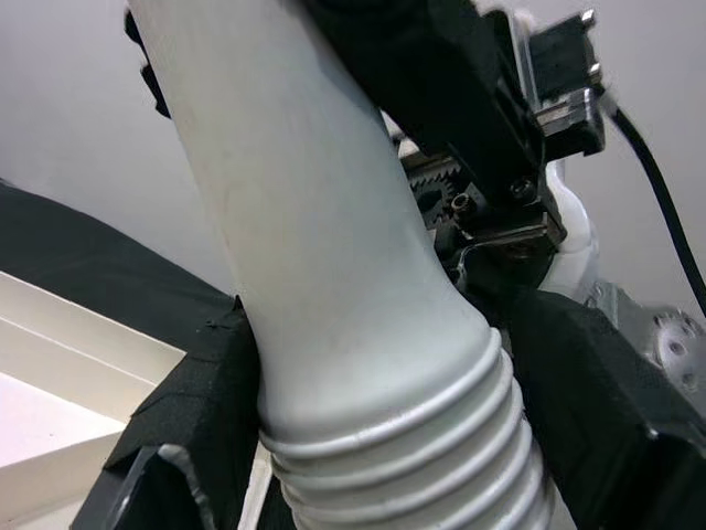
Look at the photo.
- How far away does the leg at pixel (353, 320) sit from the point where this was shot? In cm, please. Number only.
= 7.6
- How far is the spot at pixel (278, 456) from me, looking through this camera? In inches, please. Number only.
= 3.0
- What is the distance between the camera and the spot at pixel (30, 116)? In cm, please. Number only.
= 56.2
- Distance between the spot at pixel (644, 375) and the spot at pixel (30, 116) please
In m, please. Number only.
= 0.707
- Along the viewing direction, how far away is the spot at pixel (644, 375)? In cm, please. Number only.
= 6.4
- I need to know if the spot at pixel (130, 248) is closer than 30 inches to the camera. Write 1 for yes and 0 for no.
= 1
